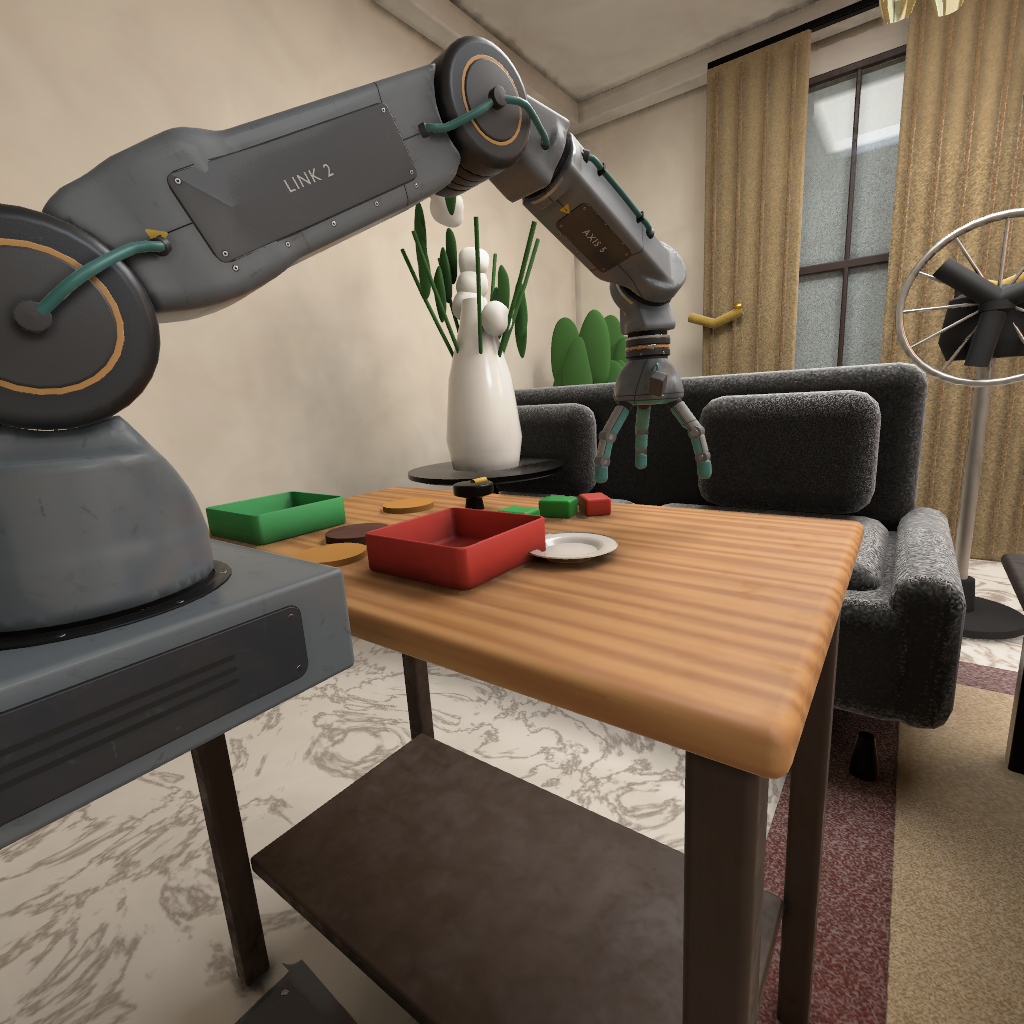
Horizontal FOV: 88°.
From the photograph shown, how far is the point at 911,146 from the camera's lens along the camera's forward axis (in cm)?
268.2

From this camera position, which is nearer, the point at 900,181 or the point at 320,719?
the point at 320,719

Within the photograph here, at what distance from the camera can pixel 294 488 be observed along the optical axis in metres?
2.38

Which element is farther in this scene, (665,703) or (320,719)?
(320,719)

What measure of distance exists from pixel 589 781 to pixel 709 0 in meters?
3.80

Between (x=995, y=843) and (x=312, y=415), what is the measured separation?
2593 mm

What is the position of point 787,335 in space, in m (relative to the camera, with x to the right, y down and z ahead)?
(1.656, -1.061, 3.201)

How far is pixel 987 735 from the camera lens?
147.9cm

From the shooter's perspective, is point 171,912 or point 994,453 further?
point 994,453

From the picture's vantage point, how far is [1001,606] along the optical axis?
2.22 metres

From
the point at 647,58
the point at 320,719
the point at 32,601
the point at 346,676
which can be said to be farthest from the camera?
the point at 647,58

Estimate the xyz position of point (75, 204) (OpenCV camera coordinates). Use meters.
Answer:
(-0.249, -0.175, 0.303)

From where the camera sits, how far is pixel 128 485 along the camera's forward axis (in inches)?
12.30

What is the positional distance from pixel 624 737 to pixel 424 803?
75.8 cm

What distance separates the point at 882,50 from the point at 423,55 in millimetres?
2443

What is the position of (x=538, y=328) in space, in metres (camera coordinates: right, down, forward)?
(0.189, -1.310, 3.799)

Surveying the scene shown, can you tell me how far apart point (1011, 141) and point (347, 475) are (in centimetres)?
351.6

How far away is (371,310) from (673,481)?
1672 millimetres

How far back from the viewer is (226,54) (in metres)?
2.01

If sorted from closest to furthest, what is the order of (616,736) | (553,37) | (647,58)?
(616,736), (553,37), (647,58)

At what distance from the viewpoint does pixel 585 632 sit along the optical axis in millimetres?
416

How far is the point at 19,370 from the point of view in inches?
11.06

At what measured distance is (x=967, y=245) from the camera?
104.74 inches
